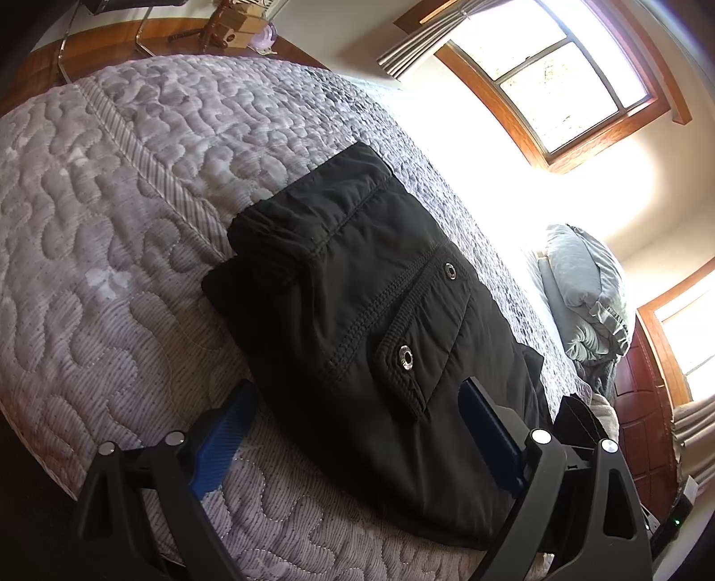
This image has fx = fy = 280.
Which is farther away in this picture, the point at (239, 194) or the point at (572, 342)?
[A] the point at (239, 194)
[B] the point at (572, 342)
B
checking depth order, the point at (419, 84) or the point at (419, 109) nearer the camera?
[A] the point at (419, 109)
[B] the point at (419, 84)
A
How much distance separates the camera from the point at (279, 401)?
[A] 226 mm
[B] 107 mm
B
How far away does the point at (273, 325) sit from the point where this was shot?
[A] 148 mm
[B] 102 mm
B
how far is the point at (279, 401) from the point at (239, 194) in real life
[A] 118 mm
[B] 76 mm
A
